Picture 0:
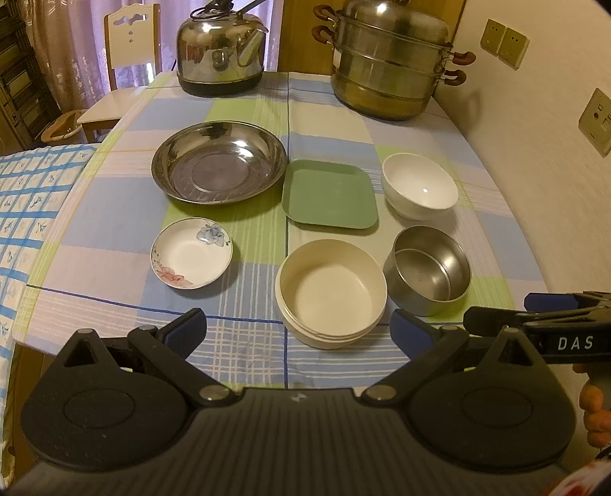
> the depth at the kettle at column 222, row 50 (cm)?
50.9 cm
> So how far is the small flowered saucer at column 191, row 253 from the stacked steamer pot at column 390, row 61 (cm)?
52.0 cm
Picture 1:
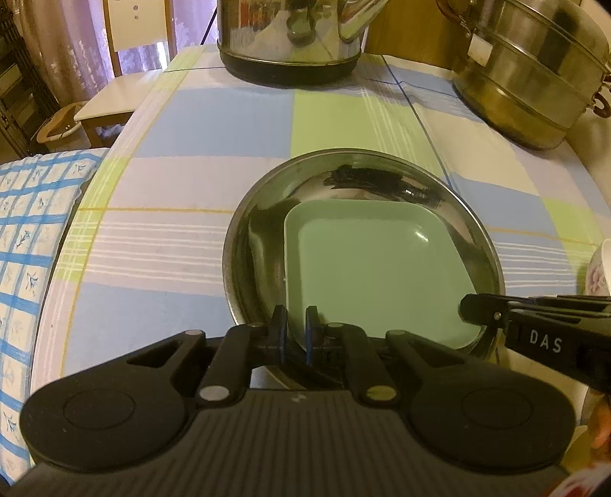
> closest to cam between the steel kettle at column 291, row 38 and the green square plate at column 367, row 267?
The green square plate
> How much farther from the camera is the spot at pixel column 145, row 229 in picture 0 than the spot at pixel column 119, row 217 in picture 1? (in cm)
13.4 cm
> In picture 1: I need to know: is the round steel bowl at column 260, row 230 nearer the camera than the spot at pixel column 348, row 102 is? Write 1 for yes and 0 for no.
1
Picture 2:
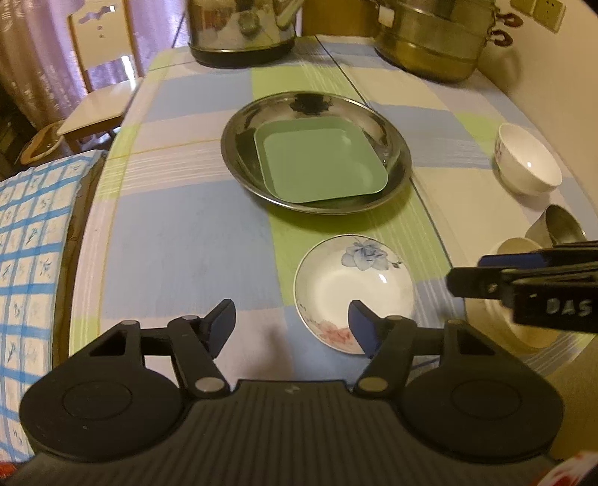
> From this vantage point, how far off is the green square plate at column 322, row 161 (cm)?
31.5 cm
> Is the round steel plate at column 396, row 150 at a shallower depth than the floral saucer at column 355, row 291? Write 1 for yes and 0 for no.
0
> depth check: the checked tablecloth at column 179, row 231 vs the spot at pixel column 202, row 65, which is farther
The spot at pixel column 202, row 65
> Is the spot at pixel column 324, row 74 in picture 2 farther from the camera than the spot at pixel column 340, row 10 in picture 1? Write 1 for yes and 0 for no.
1
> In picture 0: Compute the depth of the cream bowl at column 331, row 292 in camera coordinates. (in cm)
33.0 cm
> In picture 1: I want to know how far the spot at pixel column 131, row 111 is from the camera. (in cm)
90.5 cm
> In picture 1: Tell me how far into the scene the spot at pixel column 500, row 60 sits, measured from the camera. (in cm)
26.9 cm
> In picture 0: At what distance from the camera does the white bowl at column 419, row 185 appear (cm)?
42.1 cm
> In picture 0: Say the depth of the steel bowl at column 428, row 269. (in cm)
36.4 cm
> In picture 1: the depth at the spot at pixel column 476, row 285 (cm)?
19.3 cm
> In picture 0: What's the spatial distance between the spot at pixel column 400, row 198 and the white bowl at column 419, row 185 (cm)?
8.7 cm
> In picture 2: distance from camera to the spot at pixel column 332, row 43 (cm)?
53.7 cm
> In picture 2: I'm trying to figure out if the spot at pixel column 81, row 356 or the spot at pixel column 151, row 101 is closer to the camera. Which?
The spot at pixel column 81, row 356
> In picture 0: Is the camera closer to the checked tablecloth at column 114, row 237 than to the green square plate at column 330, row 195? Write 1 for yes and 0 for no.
1
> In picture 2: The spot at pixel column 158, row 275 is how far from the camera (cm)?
23.6 cm
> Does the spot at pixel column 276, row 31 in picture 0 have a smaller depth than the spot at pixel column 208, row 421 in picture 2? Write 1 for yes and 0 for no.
0
